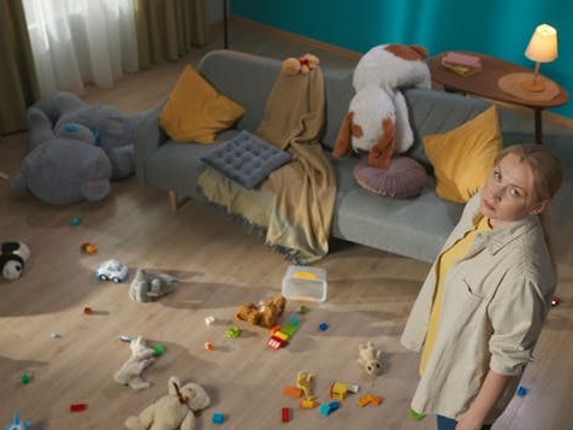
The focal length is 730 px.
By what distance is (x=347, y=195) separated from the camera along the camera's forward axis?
350 centimetres

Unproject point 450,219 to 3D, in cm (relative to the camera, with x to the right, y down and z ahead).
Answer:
(75, 2, 333)

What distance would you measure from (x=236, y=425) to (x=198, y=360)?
1.25 feet

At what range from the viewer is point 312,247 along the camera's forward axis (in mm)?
3561

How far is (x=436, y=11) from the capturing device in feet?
16.7

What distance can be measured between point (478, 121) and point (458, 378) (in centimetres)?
179

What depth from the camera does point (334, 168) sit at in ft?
12.1

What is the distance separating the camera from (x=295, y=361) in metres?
3.12

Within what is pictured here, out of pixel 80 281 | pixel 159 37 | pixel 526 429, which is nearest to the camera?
pixel 526 429

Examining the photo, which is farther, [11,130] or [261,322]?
[11,130]

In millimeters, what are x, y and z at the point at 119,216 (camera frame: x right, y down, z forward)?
(-902, 6, 3942)

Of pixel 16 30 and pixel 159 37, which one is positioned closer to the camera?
pixel 16 30

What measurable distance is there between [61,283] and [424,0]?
3.19 m

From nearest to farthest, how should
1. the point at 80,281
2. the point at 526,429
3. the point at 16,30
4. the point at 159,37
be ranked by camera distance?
the point at 526,429, the point at 80,281, the point at 16,30, the point at 159,37

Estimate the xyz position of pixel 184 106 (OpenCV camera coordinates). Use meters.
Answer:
(-0.55, -0.58, 3.91)

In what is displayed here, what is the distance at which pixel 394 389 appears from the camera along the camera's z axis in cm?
300

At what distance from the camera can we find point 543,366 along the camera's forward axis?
123 inches

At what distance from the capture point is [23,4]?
4.48m

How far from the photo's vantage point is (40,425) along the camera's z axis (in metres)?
2.82

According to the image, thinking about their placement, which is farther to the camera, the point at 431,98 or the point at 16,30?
the point at 16,30

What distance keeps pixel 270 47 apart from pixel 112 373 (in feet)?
11.4

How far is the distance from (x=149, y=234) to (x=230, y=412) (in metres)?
1.24

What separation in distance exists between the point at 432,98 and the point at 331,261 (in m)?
0.97
